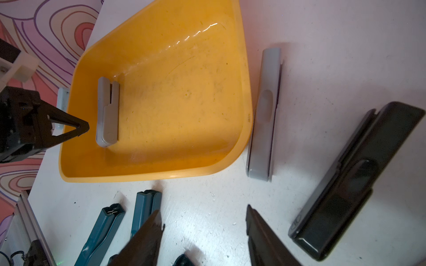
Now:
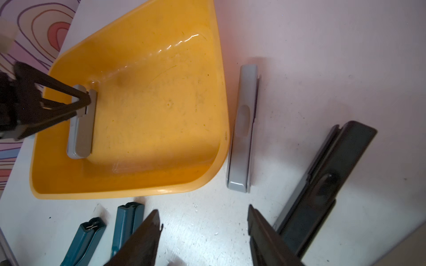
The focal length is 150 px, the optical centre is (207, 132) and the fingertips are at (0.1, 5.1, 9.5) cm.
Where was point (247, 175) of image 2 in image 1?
[269, 164]
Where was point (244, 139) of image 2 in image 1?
[267, 126]
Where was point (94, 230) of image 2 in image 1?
[115, 215]
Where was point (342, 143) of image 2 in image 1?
[381, 126]
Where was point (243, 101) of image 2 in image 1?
[266, 86]
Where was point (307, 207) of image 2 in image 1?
[336, 198]
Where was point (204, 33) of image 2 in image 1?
[223, 22]
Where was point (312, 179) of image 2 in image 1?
[343, 167]
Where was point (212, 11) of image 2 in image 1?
out of view
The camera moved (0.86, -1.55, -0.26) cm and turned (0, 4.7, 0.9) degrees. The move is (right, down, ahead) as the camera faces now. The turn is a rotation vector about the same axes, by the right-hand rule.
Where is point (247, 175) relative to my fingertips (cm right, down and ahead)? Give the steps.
Match in image 1: (269, 164)
Lens distortion: small
Without the rotation = (269, 164) rotated by (0, -4.7, -0.9) degrees = (256, 162)
Parallax in y = 162 - 175 = -13 px
Pixels from centre = 162 - 132 = 30 px
Depth = (focal length · move down - pixels from centre · move ahead) / parallax = (150 · (-1.55) - 30 · (-0.26)) / (-13) = (-232.5 - (-7.8)) / (-13) = -224.7 / (-13) = 17.3 cm
Right of the camera ≈ 4.6 cm
Down from the camera ≈ 4.6 cm
Offset = (right, down, depth) - fingertips = (4.6, 4.6, 17.3) - (0.1, 5.1, 9.5) = (4.5, -0.5, 7.8) cm
Would closing now pinch that exact spot? no
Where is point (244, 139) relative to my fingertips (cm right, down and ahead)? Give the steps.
Match in image 1: (267, 126)
Lens distortion: small, but non-square pixels can throw off triangulation
Estimated depth ≈ 17.2 cm
Right of the camera = (x - centre x) · depth / focal length = (244 - 207) · 17.2 / 150 = 4.2 cm
Down from the camera = (y - centre y) · depth / focal length = (139 - 132) · 17.2 / 150 = 0.8 cm
Offset = (right, down, depth) - fingertips = (4.2, 0.8, 17.2) - (0.1, 5.1, 9.5) = (4.1, -4.3, 7.7) cm
Would closing now pinch that exact spot? no
